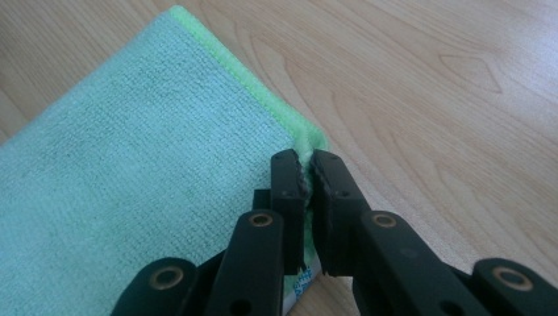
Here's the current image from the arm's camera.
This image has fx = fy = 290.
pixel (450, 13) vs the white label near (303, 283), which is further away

pixel (450, 13)

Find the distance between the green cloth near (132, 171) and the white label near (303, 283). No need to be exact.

68 mm

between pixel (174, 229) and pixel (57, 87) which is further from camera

pixel (57, 87)

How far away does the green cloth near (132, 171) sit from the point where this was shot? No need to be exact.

98 mm

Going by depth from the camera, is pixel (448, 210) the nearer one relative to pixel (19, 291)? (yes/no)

no

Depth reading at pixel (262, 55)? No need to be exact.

141 mm

